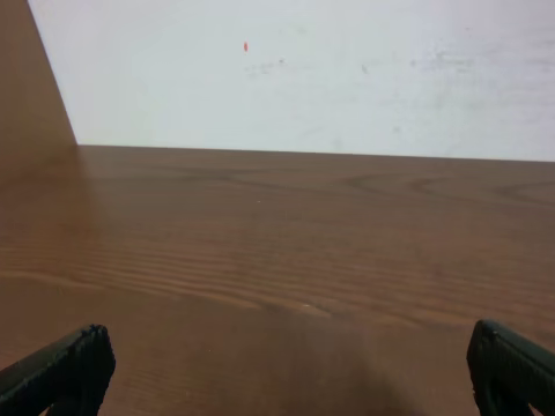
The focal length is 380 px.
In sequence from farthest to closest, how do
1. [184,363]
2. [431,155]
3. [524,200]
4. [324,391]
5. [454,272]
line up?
[431,155] → [524,200] → [454,272] → [184,363] → [324,391]

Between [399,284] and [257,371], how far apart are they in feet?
0.516

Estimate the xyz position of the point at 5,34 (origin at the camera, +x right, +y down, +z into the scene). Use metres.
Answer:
(-0.406, -0.259, 0.559)

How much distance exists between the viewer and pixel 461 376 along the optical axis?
269mm

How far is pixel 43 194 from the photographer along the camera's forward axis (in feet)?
1.814

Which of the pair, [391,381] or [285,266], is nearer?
[391,381]

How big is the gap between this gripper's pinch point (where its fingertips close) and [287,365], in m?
0.208

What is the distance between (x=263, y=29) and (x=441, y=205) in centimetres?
35.1

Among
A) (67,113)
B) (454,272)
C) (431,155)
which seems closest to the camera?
(454,272)

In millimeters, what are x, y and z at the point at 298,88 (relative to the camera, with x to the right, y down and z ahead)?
(33, -184, 579)

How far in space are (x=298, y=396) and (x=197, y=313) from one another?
0.119 m

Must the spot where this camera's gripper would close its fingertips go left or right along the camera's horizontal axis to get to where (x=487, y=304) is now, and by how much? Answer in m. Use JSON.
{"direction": "right", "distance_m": 0.185}

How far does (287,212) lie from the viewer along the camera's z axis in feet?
1.562

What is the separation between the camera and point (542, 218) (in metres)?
0.434

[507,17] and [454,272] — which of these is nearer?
[454,272]

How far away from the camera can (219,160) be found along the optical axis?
628mm

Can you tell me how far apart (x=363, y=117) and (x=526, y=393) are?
547 millimetres

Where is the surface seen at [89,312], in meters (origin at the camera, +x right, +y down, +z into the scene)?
(-0.173, 0.096, 0.344)

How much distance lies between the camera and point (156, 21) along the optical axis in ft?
1.870

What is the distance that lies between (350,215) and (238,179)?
0.185 metres

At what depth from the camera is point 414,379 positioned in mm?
269

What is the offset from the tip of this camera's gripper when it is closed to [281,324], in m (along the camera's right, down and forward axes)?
(0.004, 0.065, 0.226)

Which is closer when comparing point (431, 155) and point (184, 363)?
point (184, 363)

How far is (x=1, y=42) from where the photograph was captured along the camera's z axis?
55.4 centimetres

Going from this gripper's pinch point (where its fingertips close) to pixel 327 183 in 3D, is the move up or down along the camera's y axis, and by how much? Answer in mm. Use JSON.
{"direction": "up", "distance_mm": 69}

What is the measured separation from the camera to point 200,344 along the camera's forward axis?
1.004ft

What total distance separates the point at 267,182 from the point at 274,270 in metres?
0.201
